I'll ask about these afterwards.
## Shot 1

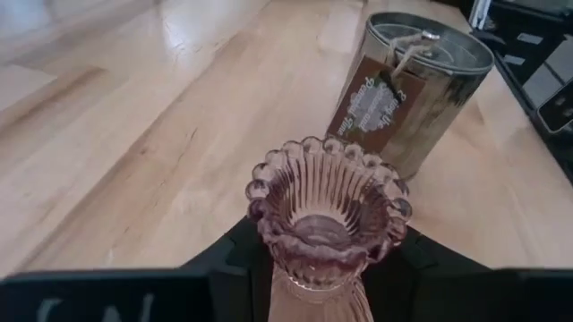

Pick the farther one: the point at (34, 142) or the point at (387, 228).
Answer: the point at (34, 142)
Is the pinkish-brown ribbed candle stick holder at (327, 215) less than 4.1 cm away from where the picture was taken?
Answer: no
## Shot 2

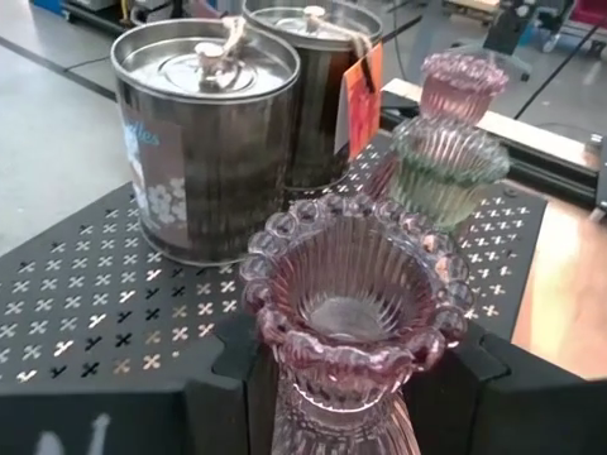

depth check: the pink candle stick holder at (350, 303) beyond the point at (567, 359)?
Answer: no
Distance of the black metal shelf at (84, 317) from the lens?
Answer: roughly 17 cm
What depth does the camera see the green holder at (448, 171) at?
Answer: roughly 13 cm
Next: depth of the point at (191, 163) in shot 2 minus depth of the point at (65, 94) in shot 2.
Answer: roughly -200 cm
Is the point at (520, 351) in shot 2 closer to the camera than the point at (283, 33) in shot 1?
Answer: yes
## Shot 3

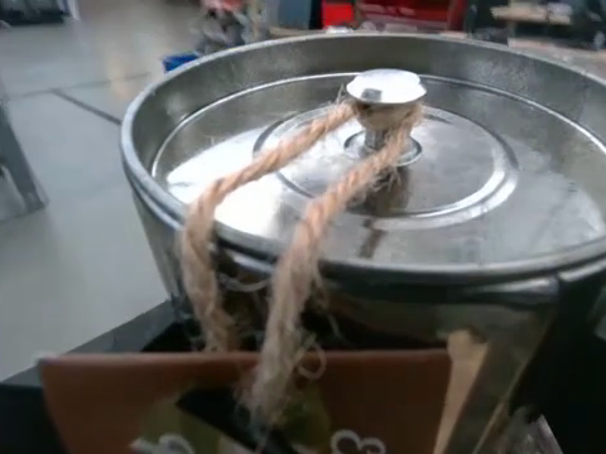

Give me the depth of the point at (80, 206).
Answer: roughly 225 cm
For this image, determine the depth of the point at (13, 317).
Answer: roughly 158 cm
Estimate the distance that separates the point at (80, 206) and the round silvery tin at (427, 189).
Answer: roughly 248 cm
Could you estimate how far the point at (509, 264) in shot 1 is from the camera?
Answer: roughly 18 cm
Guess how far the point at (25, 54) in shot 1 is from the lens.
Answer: roughly 24 cm
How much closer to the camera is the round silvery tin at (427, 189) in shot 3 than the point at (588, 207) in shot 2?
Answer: 41 cm
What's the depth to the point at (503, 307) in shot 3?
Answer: roughly 6 cm
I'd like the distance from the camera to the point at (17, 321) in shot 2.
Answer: roughly 16 cm
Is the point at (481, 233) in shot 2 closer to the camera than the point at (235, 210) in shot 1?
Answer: no
